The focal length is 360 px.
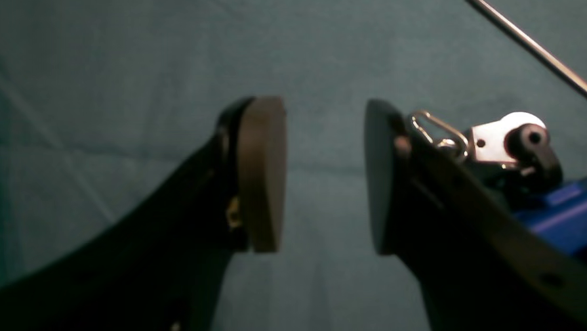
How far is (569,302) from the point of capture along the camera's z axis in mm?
47

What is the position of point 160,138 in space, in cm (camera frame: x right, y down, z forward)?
(-7.6, -1.6, 21.2)

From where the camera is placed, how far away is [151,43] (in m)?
0.21

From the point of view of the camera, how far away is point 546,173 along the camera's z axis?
0.578 ft

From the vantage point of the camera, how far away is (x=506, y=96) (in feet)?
0.66

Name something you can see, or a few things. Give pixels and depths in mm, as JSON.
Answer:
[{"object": "hex key", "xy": [557, 67], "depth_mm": 199}]

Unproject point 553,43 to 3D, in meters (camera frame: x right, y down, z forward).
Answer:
(0.157, -0.073, 0.200)

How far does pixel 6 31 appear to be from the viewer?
21.7 centimetres

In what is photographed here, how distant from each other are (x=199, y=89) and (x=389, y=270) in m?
0.15

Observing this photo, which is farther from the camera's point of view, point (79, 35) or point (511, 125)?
point (79, 35)

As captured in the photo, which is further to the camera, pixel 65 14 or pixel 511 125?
pixel 65 14

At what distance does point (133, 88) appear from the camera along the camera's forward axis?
8.38 inches

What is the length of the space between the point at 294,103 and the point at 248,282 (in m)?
0.10

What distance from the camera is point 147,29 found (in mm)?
212

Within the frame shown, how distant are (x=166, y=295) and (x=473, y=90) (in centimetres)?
19.8

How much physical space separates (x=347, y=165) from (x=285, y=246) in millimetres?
58

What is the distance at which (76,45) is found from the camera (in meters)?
0.21
